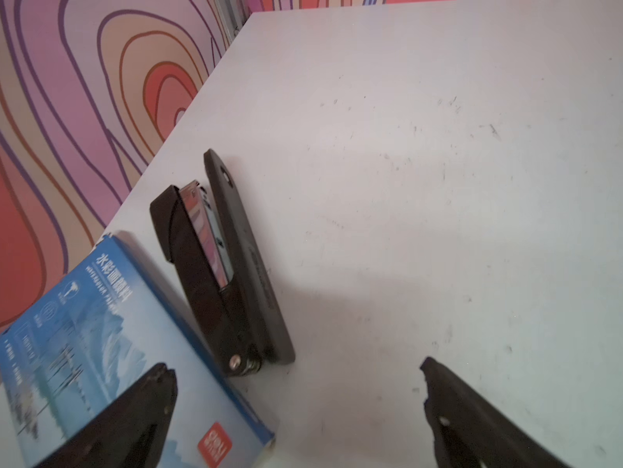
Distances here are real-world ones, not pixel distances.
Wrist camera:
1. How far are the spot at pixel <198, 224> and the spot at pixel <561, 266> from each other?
The distance is about 23.3 cm.
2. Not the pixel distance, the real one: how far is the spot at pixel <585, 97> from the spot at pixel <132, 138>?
I'd say 43.8 cm.
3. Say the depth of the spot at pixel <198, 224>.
The camera is 18.4 cm from the spot at pixel <198, 224>.
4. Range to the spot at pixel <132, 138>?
About 29.3 cm.
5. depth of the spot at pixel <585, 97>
22.5 cm.
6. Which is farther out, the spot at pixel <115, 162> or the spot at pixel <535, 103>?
Looks like the spot at pixel <115, 162>.
